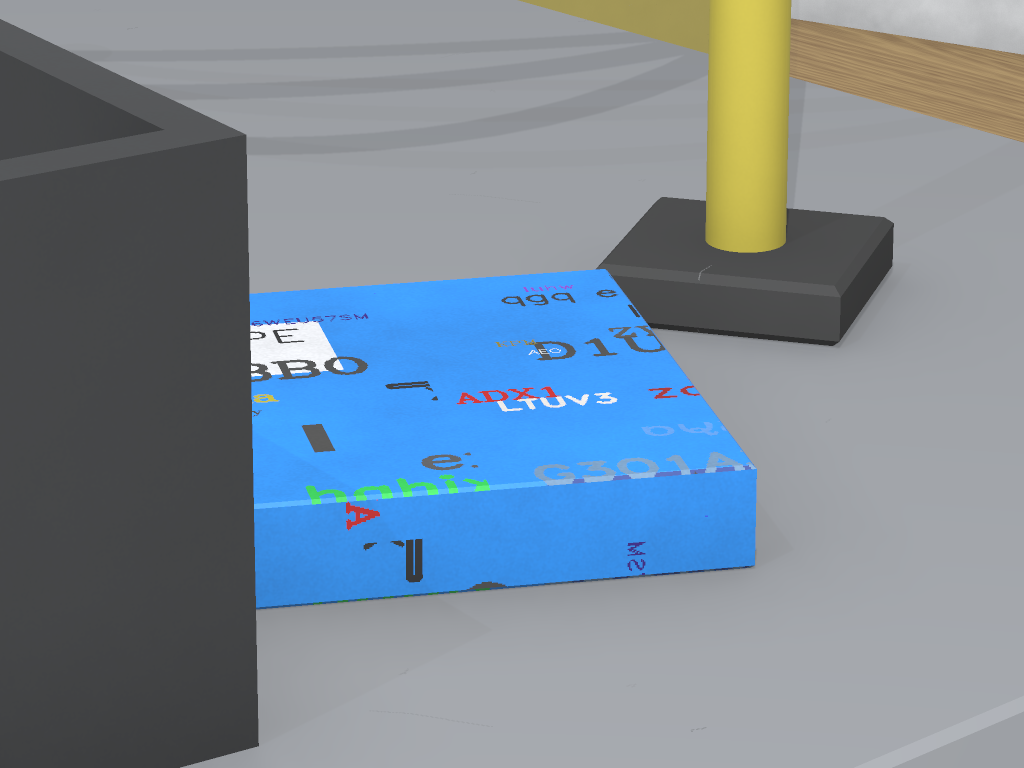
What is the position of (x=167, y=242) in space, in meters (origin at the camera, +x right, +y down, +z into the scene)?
(-0.061, -0.025, 0.799)

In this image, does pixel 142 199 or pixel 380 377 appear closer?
pixel 142 199

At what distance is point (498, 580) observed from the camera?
2.995 feet

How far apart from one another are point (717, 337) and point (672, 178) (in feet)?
0.412

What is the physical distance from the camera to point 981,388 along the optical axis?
102.7 centimetres

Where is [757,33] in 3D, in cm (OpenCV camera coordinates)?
(5.8, -8.2, 105.3)

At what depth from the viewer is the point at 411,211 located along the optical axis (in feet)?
3.774

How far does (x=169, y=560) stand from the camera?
81.9 centimetres

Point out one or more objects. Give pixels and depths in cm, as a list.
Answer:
- box (480,443): 92.9 cm

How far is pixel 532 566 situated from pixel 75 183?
16.9cm

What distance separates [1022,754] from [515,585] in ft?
0.372

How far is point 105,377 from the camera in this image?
799 mm

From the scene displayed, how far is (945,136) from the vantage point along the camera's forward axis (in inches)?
47.75

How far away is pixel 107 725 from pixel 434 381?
166 mm

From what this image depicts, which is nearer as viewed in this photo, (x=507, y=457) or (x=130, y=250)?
(x=130, y=250)

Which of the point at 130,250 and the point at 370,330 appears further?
the point at 370,330

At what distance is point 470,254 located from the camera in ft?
3.667

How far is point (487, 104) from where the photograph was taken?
124.1cm
